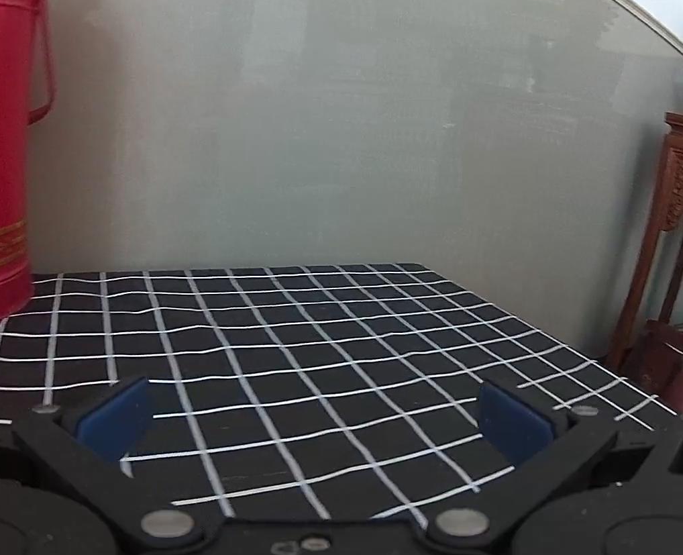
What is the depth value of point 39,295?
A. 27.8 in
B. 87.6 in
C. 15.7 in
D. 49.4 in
C
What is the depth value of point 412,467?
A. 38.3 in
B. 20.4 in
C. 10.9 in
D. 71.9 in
C
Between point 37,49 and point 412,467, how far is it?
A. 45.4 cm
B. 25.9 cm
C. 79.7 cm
A
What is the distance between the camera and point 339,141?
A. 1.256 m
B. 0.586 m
B
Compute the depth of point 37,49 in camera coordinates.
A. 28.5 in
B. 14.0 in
B
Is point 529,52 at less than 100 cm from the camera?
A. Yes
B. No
A
